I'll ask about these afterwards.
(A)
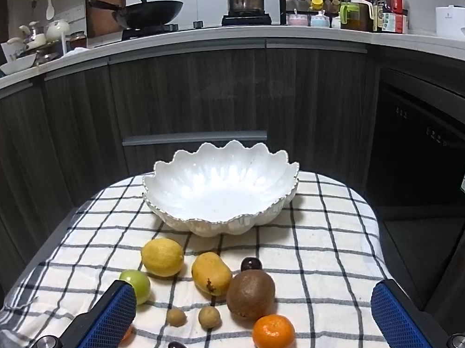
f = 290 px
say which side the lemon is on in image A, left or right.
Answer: left
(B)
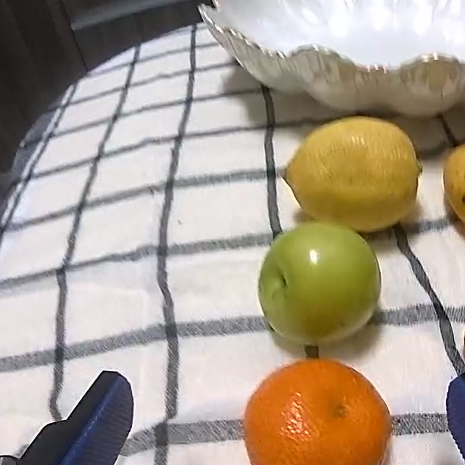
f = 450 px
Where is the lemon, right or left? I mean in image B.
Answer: right
